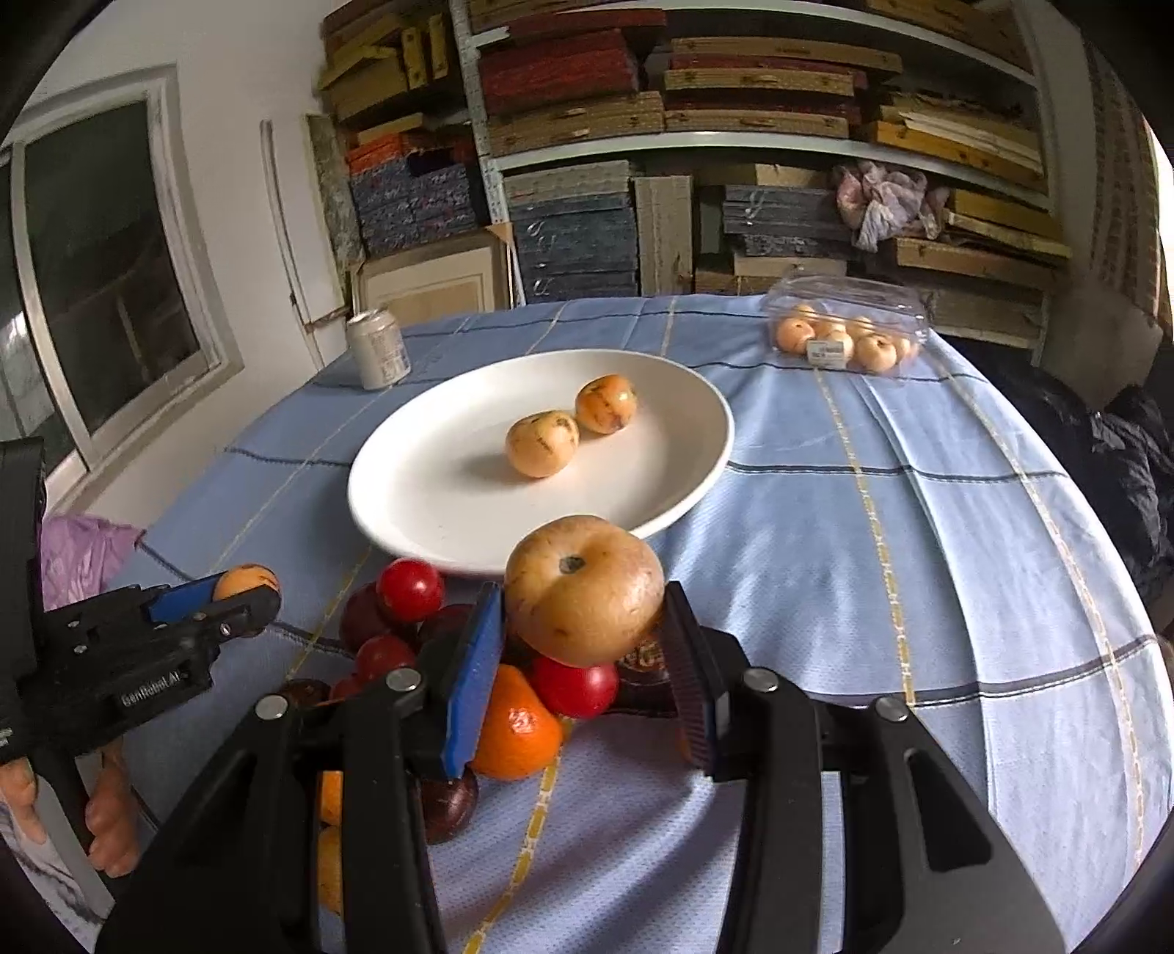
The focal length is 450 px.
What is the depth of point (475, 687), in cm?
8.0
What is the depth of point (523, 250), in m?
1.307
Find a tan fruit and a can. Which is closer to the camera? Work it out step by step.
Tan fruit: at (585, 588), depth: about 10.6 cm
Can: at (373, 332), depth: about 45.5 cm
Depths: 10.6 < 45.5
Closer: tan fruit
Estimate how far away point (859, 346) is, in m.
0.368
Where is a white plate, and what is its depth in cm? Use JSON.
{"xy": [434, 488], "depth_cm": 30.2}
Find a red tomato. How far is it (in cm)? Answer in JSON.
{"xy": [580, 693], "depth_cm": 14.7}
